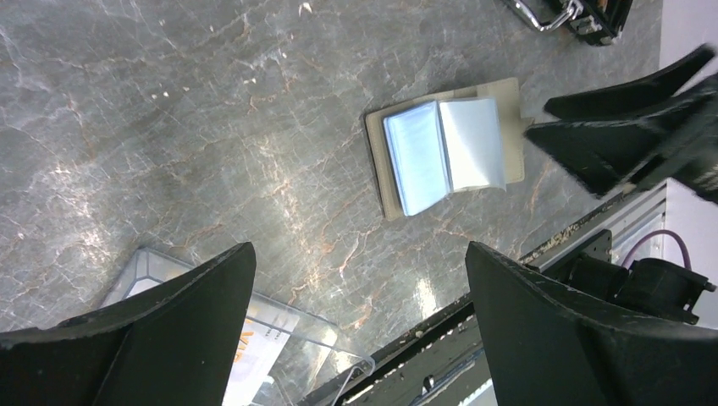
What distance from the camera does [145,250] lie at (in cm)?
25.5

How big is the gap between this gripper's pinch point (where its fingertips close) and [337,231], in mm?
187

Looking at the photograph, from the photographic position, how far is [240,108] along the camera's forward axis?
0.891ft

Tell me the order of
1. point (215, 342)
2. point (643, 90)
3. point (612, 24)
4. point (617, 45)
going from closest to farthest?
point (215, 342), point (643, 90), point (612, 24), point (617, 45)

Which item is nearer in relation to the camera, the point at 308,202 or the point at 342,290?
the point at 308,202

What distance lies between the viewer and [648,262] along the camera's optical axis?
1.520 ft

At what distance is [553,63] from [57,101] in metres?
0.487

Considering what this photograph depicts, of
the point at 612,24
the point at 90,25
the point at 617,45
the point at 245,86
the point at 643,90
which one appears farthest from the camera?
the point at 617,45

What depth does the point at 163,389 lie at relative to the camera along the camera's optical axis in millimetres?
81

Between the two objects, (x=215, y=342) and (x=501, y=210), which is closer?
(x=215, y=342)

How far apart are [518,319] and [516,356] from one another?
0.011 m

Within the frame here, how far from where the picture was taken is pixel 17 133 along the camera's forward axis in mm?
211

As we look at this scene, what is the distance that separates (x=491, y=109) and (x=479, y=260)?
227mm

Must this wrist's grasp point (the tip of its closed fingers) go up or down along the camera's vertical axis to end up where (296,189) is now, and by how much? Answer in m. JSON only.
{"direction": "up", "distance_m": 0.031}

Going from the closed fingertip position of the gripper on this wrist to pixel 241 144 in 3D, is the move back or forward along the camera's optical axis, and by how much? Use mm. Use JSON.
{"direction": "forward", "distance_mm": 127}

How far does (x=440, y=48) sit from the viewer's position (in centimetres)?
35.5

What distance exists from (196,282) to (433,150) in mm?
286

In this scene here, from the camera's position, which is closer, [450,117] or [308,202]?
[308,202]

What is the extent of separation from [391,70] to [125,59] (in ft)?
0.673

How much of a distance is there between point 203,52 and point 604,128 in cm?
29.4

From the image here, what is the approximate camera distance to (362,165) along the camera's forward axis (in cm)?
33.6

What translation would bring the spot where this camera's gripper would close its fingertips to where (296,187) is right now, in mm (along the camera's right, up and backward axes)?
(-55, 33, -157)

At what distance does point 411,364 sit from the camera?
41.7 cm

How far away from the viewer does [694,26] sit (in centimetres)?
55.5

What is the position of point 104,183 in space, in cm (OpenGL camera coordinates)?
(-17.0, 1.4, -23.7)

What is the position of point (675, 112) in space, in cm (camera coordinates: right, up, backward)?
(20.2, 6.1, -23.7)

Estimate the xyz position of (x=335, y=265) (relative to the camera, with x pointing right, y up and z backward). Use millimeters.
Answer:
(-27, -56, -341)
